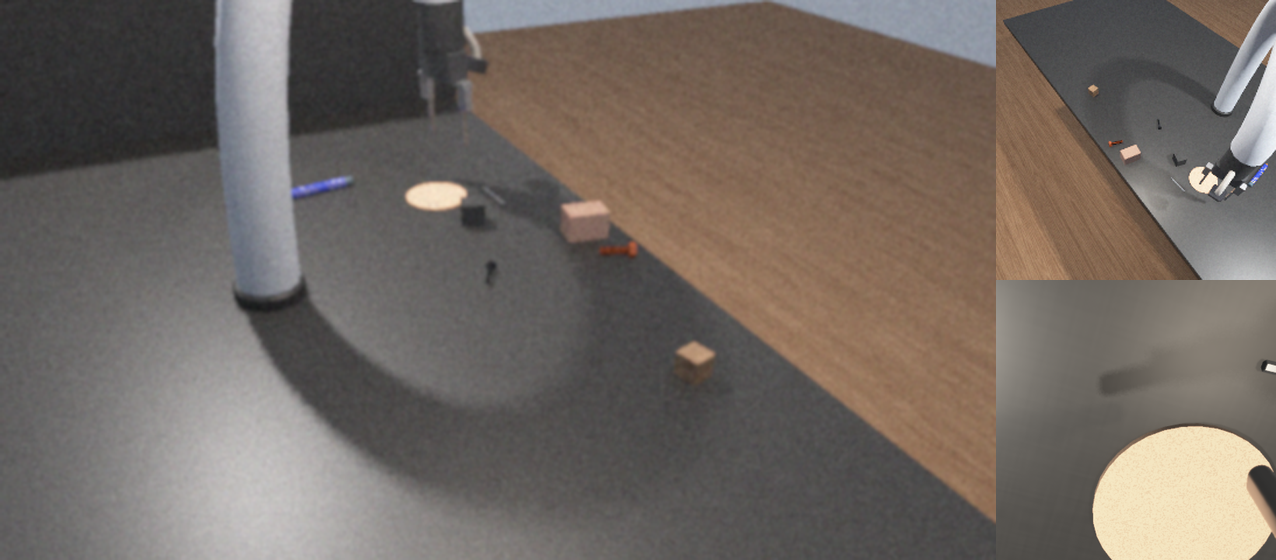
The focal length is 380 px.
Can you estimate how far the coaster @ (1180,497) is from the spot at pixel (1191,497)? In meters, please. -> 0.005
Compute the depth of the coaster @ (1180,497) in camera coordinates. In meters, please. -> 0.190
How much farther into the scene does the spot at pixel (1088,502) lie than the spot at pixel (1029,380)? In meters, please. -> 0.025
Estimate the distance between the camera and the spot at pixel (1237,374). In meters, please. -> 0.174
